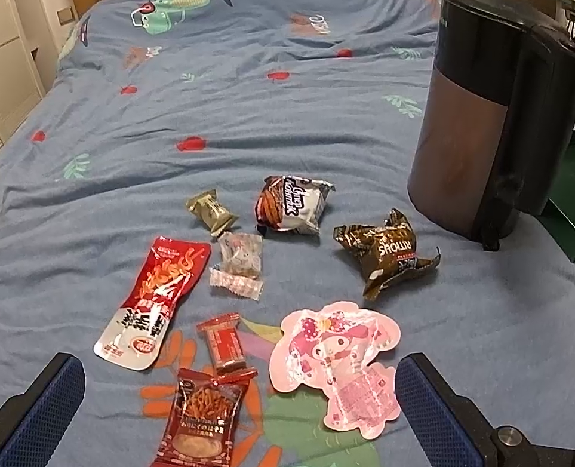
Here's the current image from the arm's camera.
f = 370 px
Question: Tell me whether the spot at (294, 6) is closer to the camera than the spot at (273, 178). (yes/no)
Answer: No

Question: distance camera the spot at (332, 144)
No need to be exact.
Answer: About 48 cm

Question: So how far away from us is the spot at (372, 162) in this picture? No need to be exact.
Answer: About 45 cm

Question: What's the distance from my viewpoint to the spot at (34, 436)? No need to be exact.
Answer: About 6 cm

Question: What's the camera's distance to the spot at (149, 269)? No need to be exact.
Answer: About 34 cm

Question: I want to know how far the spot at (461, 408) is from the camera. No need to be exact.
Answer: About 8 cm

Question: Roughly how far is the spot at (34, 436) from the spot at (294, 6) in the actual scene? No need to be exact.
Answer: About 125 cm

